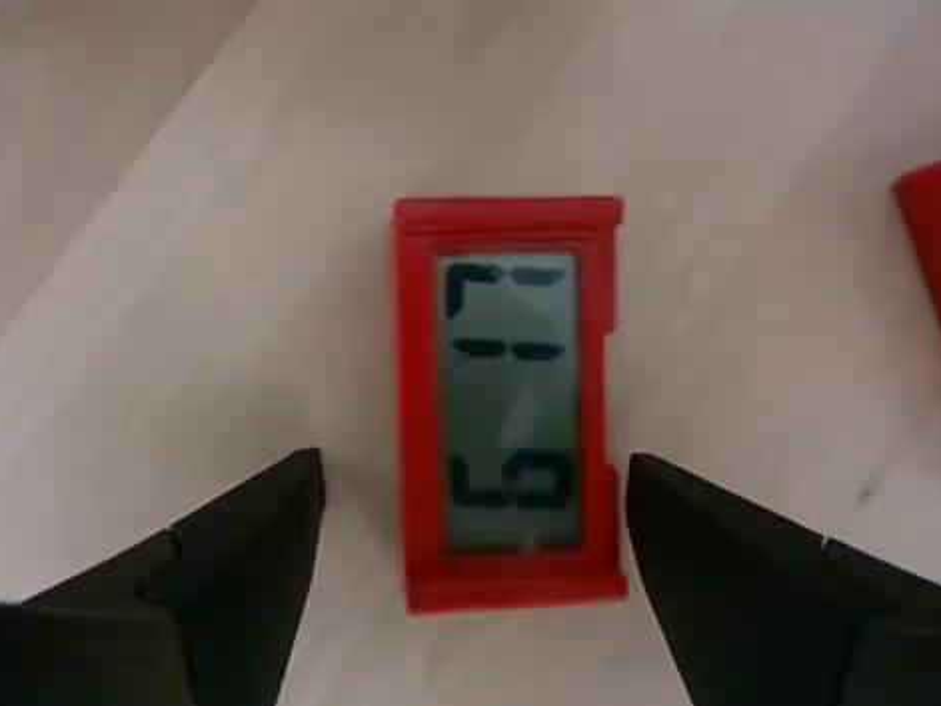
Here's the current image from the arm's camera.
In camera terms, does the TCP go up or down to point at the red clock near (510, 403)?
up
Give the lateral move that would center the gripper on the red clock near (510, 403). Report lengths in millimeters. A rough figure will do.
right: 5 millimeters
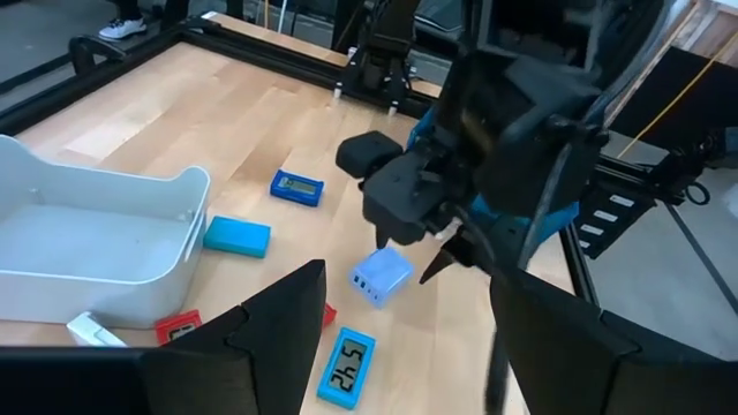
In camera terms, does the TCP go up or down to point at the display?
down
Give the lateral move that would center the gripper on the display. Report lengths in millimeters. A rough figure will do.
left: 33 millimeters
